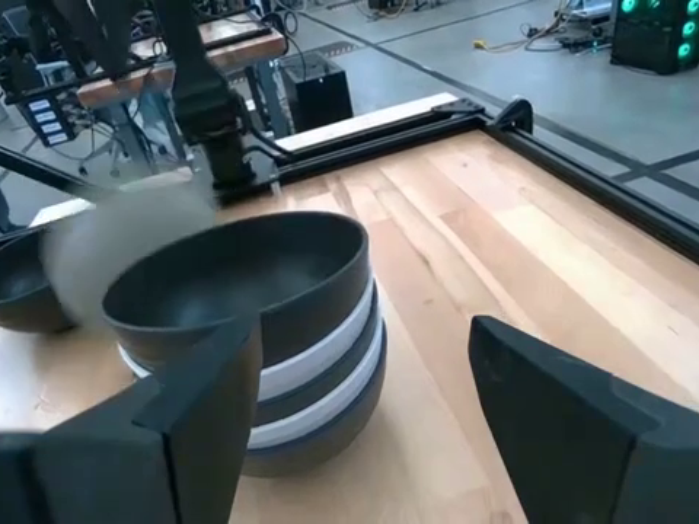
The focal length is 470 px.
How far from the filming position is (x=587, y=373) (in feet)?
0.246

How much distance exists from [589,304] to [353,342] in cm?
23.1

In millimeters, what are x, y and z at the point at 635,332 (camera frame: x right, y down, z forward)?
(210, 52, 352)

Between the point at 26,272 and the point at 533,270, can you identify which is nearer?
the point at 533,270

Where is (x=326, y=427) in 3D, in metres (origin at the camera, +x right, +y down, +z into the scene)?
(-0.012, 0.088, 0.249)

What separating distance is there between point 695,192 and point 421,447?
6.555ft

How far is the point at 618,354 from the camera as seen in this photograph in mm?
339

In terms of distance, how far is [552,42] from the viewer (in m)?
3.602

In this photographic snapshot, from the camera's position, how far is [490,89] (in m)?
3.055

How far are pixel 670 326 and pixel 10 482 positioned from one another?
1.347 ft

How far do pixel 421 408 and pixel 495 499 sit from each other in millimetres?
76

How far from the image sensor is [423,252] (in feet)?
1.580

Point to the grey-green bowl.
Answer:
[96,271]

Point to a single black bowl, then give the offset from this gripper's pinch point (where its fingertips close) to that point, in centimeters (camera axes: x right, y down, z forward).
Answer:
(2, 284), offset (-38.4, 0.7, 37.9)

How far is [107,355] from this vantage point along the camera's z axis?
440 mm

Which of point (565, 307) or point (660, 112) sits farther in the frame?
point (660, 112)

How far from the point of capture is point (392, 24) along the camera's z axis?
5.105 m

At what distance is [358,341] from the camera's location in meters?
0.254

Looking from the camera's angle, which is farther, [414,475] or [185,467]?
[414,475]
